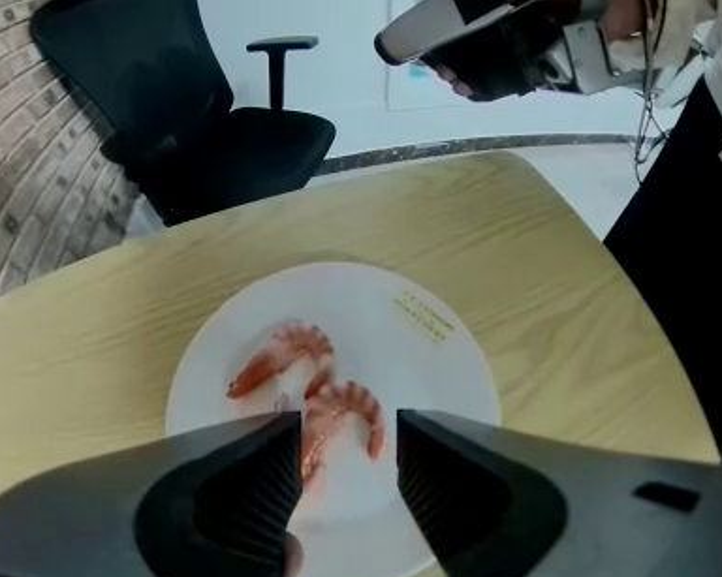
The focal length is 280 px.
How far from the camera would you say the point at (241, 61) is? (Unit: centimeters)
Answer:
80.1 centimeters
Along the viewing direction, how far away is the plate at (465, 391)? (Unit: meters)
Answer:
0.126 meters
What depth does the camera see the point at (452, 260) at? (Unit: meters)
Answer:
0.172 meters
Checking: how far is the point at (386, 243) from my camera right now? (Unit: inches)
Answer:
7.0 inches
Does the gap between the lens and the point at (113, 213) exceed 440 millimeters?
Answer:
yes
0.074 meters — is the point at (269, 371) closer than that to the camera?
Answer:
no
